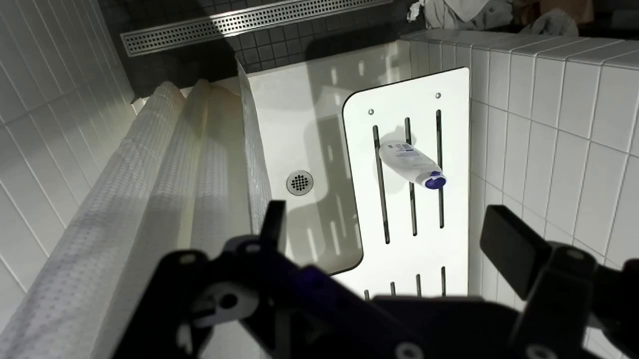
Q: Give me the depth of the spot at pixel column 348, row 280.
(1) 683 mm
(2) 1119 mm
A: (2) 1119 mm
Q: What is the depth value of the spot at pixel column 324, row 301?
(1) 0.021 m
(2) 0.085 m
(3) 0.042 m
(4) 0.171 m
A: (2) 0.085 m
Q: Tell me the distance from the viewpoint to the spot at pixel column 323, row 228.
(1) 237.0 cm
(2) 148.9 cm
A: (2) 148.9 cm
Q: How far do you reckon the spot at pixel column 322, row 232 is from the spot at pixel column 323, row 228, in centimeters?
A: 2.0 cm
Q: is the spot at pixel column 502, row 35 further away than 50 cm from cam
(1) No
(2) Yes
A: (2) Yes
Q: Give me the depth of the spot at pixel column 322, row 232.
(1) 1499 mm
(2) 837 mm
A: (1) 1499 mm
